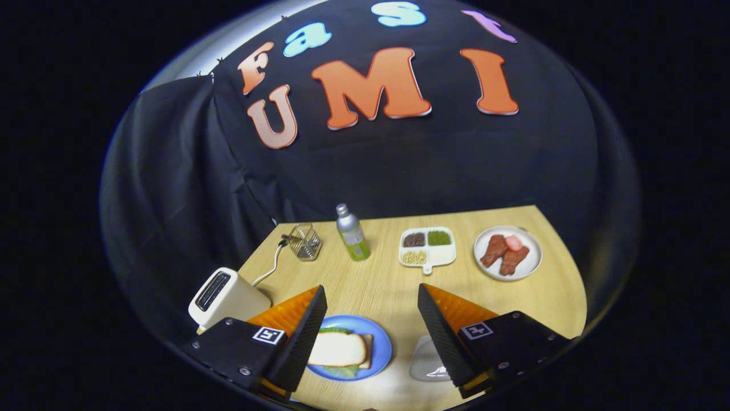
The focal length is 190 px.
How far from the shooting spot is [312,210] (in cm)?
95.4

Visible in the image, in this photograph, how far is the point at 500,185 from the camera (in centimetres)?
54.3

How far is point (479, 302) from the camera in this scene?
0.325m

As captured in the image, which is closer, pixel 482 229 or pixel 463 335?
pixel 463 335

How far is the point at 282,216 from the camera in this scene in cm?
113.2

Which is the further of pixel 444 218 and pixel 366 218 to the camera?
pixel 366 218

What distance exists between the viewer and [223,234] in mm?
876

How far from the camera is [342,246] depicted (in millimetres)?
644

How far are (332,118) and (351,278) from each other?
0.611 metres

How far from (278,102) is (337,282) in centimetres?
82.2

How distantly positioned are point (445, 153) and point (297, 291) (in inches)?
26.64

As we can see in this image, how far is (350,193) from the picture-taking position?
77.9 cm

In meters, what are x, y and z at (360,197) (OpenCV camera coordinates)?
(-0.041, -0.074, 0.777)

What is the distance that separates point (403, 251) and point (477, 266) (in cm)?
22.5

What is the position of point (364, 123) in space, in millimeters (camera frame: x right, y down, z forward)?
(-18, -341, 560)

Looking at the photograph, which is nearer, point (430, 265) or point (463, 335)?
point (463, 335)

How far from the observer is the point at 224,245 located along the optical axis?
0.875m
